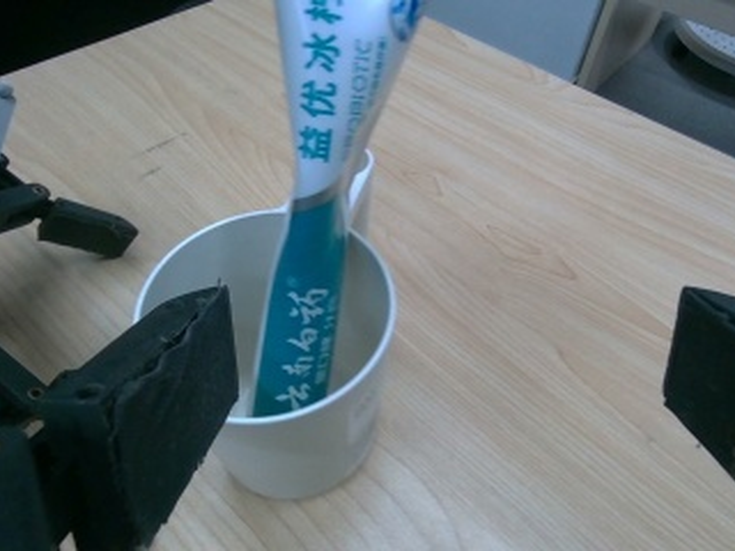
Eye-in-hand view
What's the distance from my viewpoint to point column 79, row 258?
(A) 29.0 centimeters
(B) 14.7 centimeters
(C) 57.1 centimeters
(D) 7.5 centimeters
A
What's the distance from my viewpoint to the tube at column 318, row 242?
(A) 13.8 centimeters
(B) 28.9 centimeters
A
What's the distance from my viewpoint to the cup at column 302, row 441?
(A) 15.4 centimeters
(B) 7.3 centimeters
A
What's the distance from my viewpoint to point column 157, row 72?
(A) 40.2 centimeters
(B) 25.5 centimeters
A
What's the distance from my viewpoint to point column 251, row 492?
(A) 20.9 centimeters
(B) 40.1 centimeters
A
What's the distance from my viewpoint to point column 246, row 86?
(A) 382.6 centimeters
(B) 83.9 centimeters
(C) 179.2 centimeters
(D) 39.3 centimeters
D
